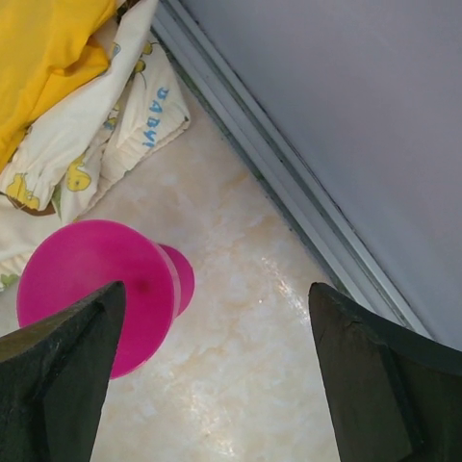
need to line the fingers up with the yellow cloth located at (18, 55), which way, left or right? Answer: Confirmed: left.
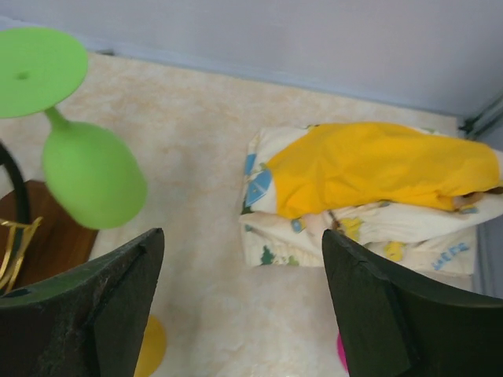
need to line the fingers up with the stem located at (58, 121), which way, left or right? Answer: Confirmed: left.
